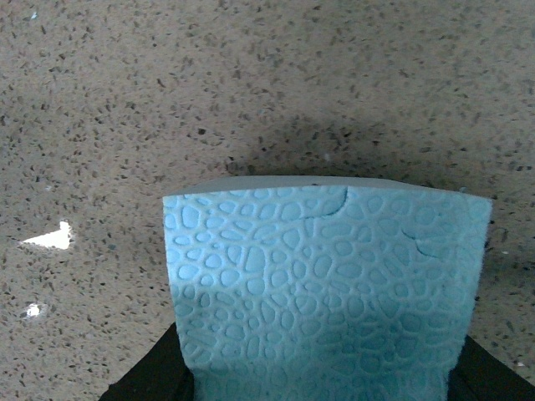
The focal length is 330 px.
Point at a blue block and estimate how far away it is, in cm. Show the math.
Pixel: (322, 288)
Edges: (170, 288), (476, 288)
Size in the image = 476 - 170 = 306 px
Real size ≈ 5.9 cm
Distance = focal length × real size / size in the image = 330 × 5.9 / 306 = 6.4 cm
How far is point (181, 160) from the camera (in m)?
0.128
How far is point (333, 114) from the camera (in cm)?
11.8
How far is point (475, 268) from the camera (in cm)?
6.3
